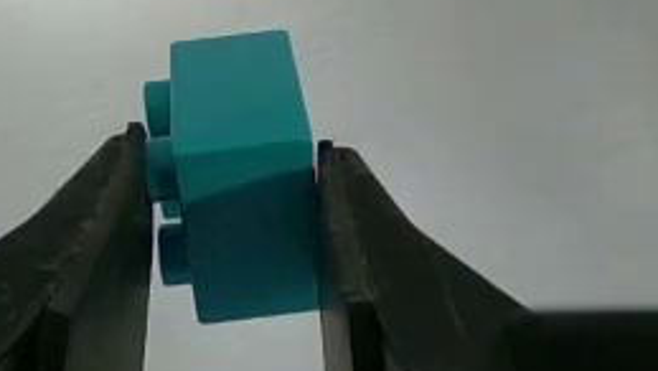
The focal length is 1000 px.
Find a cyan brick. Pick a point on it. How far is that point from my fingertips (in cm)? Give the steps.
Where the fingertips would meet: pixel (236, 166), depth ≈ 14.9 cm
Cyan brick: pixel (242, 168), depth ≈ 14.0 cm
Forward = object depth - fingertip depth = 14.0 - 14.9 = -0.9 cm
Right of the fingertips ≈ 0.1 cm
Down from the fingertips ≈ -0.1 cm
Straight-line distance = √(forward² + right² + down²) = √((-0.9)² + 0.1² + (-0.1)²) = 0.9 cm
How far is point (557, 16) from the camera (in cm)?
47.9
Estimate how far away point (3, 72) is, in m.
0.36
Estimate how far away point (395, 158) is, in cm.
43.9
